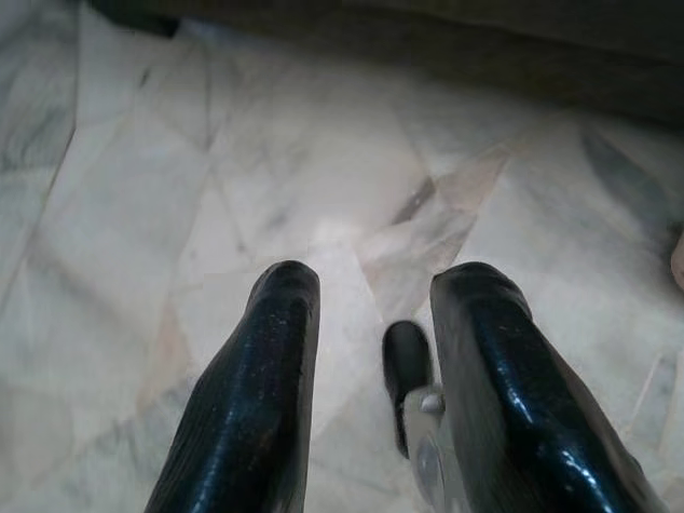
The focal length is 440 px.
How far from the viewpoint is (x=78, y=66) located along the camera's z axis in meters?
0.841

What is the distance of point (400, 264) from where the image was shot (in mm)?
677

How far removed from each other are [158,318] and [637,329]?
71.7 centimetres

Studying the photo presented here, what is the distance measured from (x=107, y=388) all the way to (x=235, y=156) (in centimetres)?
42.1

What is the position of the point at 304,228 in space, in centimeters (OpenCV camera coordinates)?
(-6.0, -4.5, 70.2)

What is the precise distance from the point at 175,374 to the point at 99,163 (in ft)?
1.320

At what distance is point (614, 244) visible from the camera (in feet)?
2.190

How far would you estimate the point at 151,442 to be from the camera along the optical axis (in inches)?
25.48

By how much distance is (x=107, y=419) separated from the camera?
25.97 inches

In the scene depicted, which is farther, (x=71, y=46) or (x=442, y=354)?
(x=71, y=46)

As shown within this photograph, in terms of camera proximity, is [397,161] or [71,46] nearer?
[397,161]

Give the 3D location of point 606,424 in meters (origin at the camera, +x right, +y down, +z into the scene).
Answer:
(0.037, 0.023, 0.061)

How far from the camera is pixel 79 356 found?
68.4 centimetres

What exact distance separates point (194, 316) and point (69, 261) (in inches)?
9.45

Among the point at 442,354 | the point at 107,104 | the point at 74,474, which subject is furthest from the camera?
the point at 107,104

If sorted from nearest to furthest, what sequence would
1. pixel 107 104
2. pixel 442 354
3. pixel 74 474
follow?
pixel 442 354 < pixel 74 474 < pixel 107 104

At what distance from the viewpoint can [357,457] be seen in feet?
2.027

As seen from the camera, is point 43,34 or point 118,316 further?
point 43,34

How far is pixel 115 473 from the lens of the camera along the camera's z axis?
2.113 feet

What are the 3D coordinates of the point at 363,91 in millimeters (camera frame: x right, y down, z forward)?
(38, -302, 796)

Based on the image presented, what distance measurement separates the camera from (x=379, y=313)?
2.168ft

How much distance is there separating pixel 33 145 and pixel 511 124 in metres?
0.858

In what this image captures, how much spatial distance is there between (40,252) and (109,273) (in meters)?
0.135
